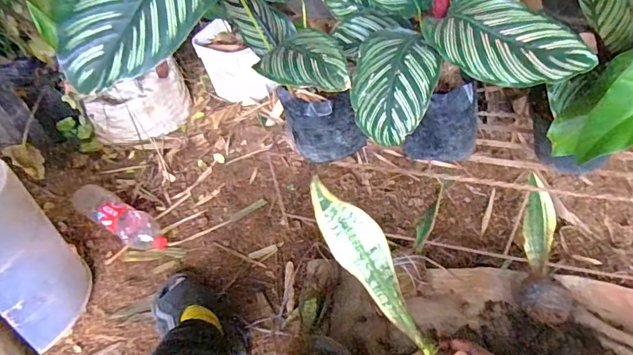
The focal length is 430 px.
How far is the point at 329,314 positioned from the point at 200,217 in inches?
18.61

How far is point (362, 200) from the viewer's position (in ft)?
3.723

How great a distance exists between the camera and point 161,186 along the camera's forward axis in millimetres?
1310

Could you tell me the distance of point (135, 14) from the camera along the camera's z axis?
1.731ft

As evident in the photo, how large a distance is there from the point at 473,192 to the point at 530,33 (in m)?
0.658

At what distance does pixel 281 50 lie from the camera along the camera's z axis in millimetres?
653

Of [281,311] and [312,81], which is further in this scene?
[281,311]

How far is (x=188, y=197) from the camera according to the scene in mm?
1271

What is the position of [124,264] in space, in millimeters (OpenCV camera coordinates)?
(-473, 214, 1108)

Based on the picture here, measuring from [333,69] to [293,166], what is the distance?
2.194 ft

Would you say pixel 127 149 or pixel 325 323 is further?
pixel 127 149

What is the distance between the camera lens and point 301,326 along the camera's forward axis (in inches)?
35.84

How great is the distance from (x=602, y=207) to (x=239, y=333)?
2.975 feet

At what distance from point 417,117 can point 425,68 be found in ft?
0.224

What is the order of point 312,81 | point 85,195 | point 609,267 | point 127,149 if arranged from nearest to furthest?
point 312,81
point 609,267
point 85,195
point 127,149

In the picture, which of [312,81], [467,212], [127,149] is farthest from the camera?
[127,149]

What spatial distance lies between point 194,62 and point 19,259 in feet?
3.167

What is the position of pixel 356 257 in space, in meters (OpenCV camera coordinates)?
(0.049, 0.096, 0.523)

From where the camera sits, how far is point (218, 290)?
998mm

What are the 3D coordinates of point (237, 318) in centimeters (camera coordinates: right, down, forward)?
(-16.4, 29.5, 93.3)

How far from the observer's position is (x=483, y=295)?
2.944 ft

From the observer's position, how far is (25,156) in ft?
3.569

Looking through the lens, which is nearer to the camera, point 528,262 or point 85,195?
point 528,262
